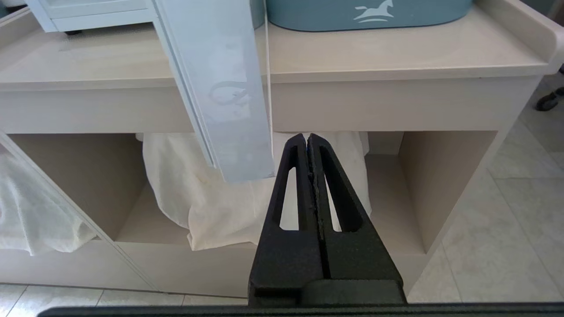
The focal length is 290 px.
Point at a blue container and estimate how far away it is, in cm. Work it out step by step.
Position in the image: (316, 16)
Endpoints: (268, 15), (464, 15)
Size in the image = 464 - 268 = 196 px
True size: about 30.1 cm
Distance from the camera = focal length * true size / size in the image = 290 * 30.1 / 196 = 44.5 cm
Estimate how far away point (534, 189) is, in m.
1.250
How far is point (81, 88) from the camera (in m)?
0.400
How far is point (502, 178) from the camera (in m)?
1.290
